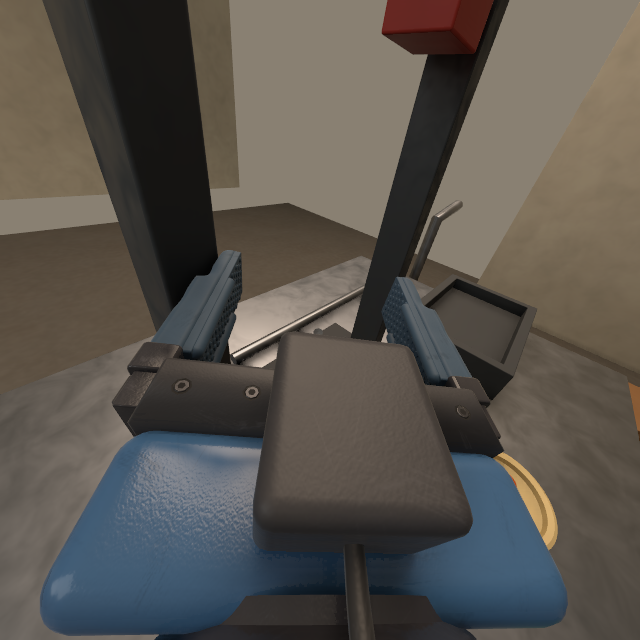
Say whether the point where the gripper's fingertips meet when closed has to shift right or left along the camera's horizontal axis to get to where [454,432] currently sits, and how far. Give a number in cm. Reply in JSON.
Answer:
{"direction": "right", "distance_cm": 3.8}

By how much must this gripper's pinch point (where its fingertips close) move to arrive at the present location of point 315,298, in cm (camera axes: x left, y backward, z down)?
(1.0, -51.6, -3.5)

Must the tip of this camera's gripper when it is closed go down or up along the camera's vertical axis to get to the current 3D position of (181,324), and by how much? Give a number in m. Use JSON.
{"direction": "down", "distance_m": 0.024}

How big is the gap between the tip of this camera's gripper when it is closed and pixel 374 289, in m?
0.264

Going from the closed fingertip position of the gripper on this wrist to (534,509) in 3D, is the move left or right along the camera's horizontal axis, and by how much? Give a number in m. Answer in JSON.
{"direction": "right", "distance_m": 0.271}

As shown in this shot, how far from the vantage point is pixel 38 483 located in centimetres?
28.9

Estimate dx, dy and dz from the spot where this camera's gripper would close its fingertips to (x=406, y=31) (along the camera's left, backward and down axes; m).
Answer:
(-0.068, -0.040, -0.201)

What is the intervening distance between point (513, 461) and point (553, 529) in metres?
0.075

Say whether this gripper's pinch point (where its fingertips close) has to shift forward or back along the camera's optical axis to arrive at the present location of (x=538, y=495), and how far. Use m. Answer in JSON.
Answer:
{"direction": "forward", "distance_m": 0.170}

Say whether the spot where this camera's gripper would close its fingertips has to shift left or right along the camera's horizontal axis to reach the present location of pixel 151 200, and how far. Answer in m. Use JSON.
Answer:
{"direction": "left", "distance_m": 0.067}

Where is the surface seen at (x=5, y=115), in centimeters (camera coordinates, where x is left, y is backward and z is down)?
(327.1, -263.8, -212.7)

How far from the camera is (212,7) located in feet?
11.072

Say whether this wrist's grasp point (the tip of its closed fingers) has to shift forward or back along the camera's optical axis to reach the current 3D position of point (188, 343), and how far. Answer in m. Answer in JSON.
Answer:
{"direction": "back", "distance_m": 0.068}

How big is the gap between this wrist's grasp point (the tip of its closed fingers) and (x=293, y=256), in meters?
2.653

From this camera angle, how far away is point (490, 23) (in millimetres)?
220

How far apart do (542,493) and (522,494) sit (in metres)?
0.023

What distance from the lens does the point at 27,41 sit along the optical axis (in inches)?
99.42

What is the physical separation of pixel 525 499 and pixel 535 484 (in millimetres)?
25

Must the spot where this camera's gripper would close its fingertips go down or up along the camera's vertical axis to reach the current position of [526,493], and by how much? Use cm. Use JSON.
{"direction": "down", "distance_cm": 25.0}

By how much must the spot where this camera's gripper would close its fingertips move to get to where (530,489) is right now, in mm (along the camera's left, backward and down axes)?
(-280, -179, 247)
